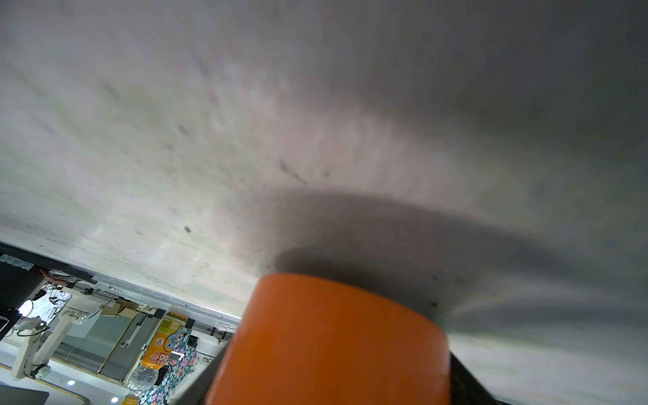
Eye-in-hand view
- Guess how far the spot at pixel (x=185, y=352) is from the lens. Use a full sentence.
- The spot at pixel (x=185, y=352) lies at roughly 82.3 cm from the camera.
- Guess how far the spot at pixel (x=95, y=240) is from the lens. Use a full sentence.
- The spot at pixel (x=95, y=240) lies at roughly 13.5 cm from the camera.
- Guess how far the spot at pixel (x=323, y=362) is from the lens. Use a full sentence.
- The spot at pixel (x=323, y=362) lies at roughly 5.2 cm from the camera.
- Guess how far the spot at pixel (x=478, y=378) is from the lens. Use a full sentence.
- The spot at pixel (x=478, y=378) lies at roughly 7.3 cm from the camera.
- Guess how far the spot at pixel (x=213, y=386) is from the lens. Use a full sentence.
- The spot at pixel (x=213, y=386) lies at roughly 6.4 cm from the camera.
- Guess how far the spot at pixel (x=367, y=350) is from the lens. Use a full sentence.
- The spot at pixel (x=367, y=350) lies at roughly 5.3 cm from the camera.
